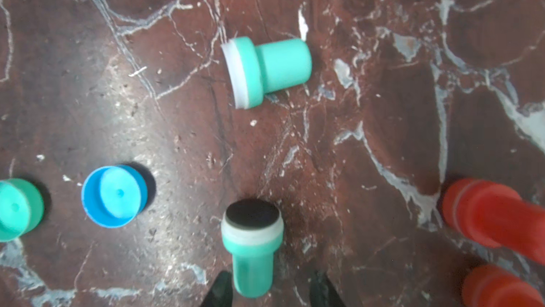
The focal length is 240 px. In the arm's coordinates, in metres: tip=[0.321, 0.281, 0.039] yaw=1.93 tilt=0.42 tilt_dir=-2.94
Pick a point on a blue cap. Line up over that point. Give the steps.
Blue cap: at (115, 189)
Going straight down, the gripper lands at: (270, 271)
Gap right in the picture ≈ -0.074 m
Gap up in the picture ≈ 0.029 m
Picture right, in the arm's axes = (cos(yaw), sin(yaw)) = (cos(1.93), sin(1.93)) = (-0.352, 0.936)
Picture up, in the arm's axes = (-sin(yaw), cos(yaw)) = (-0.936, -0.352)
Move = gap right · picture right + gap up · picture up = -0.074 · (-0.352, 0.936) + 0.029 · (-0.936, -0.352) = (-0.001, -0.079) m
Goal = tip + move = (0.321, 0.281) + (-0.001, -0.079) = (0.320, 0.202) m
Distance to move = √((-0.001)² + (-0.079)²) = 0.079 m
Lined up to begin with (within 0.02 m)? 0.079 ≥ 0.02, so no
